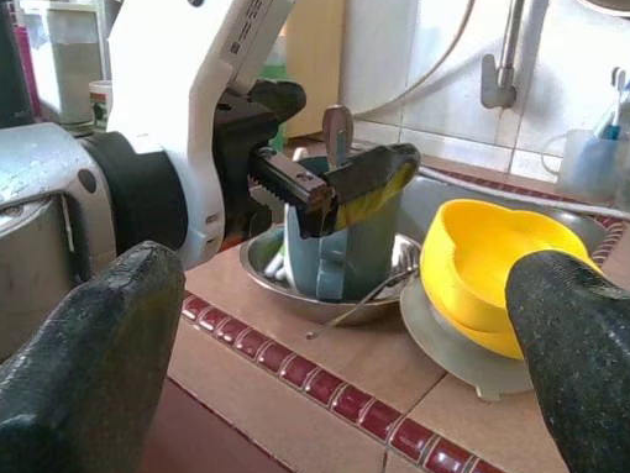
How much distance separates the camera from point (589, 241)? Approx. 575 millimeters
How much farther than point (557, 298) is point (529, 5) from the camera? Approx. 584 millimeters
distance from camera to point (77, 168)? Approx. 132 millimeters
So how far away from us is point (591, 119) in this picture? Approx. 657 millimeters
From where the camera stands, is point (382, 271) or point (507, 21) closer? Point (382, 271)
